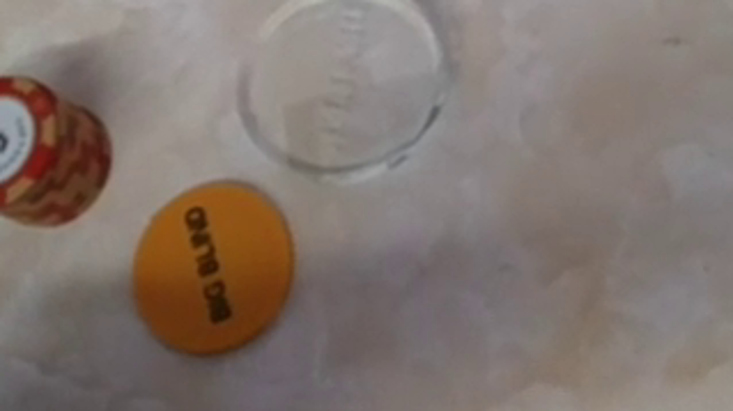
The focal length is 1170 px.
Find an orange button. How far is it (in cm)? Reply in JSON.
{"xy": [212, 262], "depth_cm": 32.8}
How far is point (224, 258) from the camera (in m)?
0.328
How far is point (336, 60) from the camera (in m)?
0.340
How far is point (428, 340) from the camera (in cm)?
30.7
